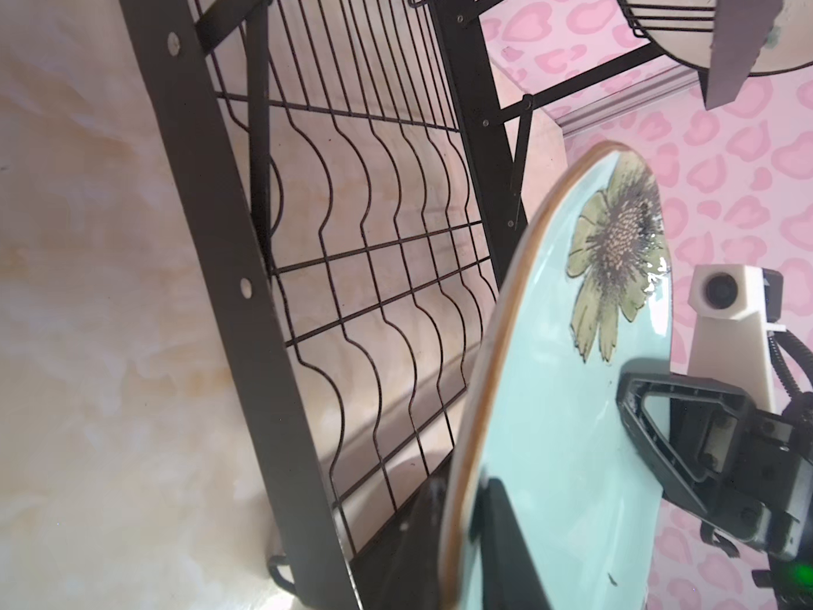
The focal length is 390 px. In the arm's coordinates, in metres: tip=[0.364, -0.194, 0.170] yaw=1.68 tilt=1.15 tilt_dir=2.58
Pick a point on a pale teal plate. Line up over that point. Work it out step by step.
Pale teal plate: at (542, 436)
Spot straight below the gripper: (173, 468)
Gap right in the image ≈ 0.042 m
Gap up in the image ≈ 0.014 m
Image right, in the arm's axes = (cos(yaw), sin(yaw)) = (cos(1.68), sin(1.68)) = (-0.109, 0.994)
Image up, in the arm's axes = (-sin(yaw), cos(yaw)) = (-0.994, -0.109)
Move = gap right * image right + gap up * image up = 0.042 * (-0.109, 0.994) + 0.014 * (-0.994, -0.109) = (-0.018, 0.040) m
Goal = tip + move = (0.364, -0.194) + (-0.018, 0.040) = (0.346, -0.154) m
Length of the move = sqrt((-0.018)^2 + 0.040^2) = 0.044 m
Lined up to begin with (within 0.02 m)? 0.044 >= 0.02, so no
